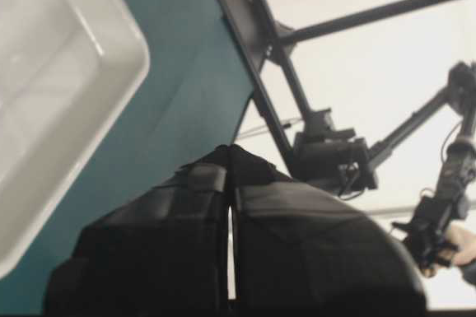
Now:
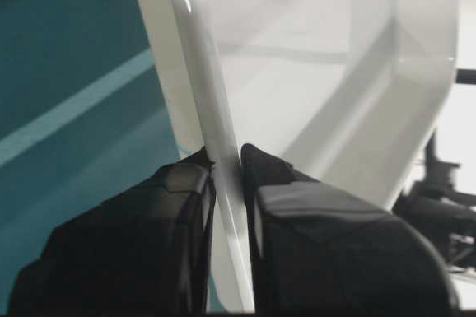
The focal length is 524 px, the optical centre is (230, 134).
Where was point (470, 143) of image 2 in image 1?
[346, 96]
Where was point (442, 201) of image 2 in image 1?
[324, 142]
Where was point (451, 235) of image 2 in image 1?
[339, 167]
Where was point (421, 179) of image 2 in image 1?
[302, 130]
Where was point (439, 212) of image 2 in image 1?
[322, 151]
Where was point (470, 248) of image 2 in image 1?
[358, 171]
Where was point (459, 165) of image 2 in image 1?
[330, 109]
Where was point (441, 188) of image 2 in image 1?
[321, 133]
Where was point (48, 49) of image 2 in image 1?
out of view
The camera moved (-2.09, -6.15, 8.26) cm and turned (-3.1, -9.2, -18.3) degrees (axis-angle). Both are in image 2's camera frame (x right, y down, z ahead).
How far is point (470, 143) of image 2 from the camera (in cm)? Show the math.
In image 1: (346, 96)
Lens distortion: small
With the camera's turn undone = (346, 96) rotated by (3.1, 9.2, 18.3) degrees = (449, 120)
Disparity in y = 120 - 143 = -23 px
Pixels from centre = 120 - 134 = -14 px
Depth = (focal length · move down - pixels from centre · move ahead) / disparity = (524 · (-6.15) - (-14) · 8.26) / (-23) = (-3222.6 - (-115.64)) / (-23) = -3106.96 / (-23) = 135.1 cm
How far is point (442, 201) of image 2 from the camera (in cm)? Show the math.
In image 1: (324, 142)
Lens distortion: small
With the camera's turn undone = (324, 142) rotated by (3.1, 9.2, 18.3) degrees = (410, 158)
Disparity in y = 158 - 201 = -43 px
Pixels from centre = 158 - 134 = 24 px
Depth = (focal length · move down - pixels from centre · move ahead) / disparity = (524 · (-6.15) - 24 · 8.26) / (-43) = (-3222.6 - 198.24) / (-43) = -3420.84 / (-43) = 79.6 cm
